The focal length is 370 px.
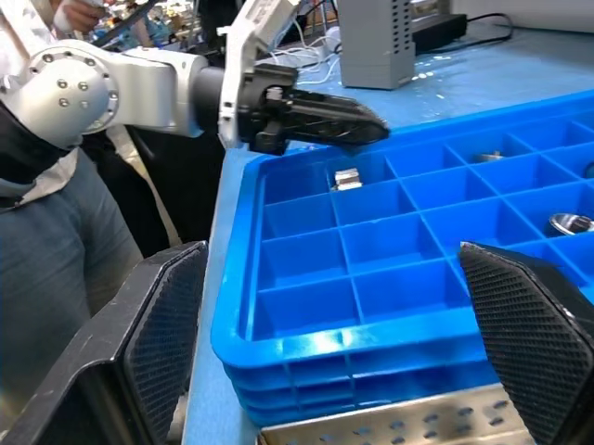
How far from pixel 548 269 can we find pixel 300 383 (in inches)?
4.06

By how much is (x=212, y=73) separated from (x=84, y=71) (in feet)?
0.270

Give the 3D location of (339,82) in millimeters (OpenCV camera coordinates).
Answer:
(90, -283, 723)

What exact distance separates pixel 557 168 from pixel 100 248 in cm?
71.5

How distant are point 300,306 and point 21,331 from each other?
51.2cm

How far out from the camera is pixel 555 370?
6.5 centimetres

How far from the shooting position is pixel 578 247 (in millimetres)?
194

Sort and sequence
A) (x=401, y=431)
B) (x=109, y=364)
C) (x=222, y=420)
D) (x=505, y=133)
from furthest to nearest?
(x=505, y=133)
(x=222, y=420)
(x=401, y=431)
(x=109, y=364)

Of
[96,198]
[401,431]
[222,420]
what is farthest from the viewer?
[96,198]

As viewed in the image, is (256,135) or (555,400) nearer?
(555,400)

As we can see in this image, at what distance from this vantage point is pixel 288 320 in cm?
20.8

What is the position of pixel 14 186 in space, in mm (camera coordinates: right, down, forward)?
(-213, -28, 271)

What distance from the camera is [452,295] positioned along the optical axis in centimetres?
19.7

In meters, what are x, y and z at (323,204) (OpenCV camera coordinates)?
(0.022, -0.014, 0.274)

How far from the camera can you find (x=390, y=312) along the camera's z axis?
0.684 ft

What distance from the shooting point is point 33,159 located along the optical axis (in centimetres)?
25.8

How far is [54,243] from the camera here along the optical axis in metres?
0.545

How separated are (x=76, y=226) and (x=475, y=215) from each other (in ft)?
1.995

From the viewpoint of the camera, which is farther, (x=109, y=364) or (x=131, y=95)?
(x=131, y=95)

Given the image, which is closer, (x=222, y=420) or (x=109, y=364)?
(x=109, y=364)

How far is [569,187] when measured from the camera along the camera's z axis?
9.13 inches

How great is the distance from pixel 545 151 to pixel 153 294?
0.300 m

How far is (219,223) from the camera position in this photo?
1.153 feet
